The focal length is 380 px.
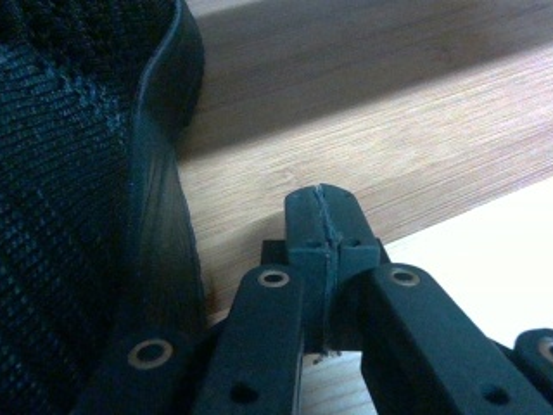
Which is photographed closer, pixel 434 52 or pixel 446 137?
pixel 446 137

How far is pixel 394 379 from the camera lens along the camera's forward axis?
0.060m

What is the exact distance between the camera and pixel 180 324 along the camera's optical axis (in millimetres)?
80

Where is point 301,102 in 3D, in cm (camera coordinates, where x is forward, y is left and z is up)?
(15.4, -1.0, 4.3)

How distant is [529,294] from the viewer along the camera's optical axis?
0.355 ft

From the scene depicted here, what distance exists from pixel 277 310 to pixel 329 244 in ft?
0.067

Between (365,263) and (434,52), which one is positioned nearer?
(365,263)

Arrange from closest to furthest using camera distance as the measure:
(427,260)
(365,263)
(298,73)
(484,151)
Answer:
(365,263) < (427,260) < (484,151) < (298,73)

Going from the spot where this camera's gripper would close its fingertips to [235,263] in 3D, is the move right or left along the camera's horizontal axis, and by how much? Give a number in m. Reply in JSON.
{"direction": "left", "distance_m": 0.024}

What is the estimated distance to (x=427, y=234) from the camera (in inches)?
4.67

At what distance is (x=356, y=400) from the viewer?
9.6cm

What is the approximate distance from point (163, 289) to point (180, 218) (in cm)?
3.1

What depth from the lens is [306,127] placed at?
14.6 centimetres

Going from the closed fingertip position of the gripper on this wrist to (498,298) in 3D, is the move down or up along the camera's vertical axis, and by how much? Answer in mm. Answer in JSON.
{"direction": "down", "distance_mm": 19}

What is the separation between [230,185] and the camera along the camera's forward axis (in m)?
0.132

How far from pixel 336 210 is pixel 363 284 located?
2.1 cm

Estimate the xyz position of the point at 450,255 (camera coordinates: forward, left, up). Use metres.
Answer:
(0.115, -0.054, -0.015)

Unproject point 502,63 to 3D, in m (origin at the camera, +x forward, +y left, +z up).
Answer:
(0.161, -0.098, 0.063)

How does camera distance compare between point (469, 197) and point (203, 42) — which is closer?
point (469, 197)

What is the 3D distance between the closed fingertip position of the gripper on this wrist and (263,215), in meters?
0.020

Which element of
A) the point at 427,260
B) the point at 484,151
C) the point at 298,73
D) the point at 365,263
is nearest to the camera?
the point at 365,263

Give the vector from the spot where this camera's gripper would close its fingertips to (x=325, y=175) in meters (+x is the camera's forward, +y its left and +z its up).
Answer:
(0.019, -0.006, 0.019)

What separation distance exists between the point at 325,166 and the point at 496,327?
0.238 ft

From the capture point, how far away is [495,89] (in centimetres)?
15.2

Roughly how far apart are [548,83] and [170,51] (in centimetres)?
15.0

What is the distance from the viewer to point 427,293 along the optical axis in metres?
0.067

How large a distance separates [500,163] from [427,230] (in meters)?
0.040
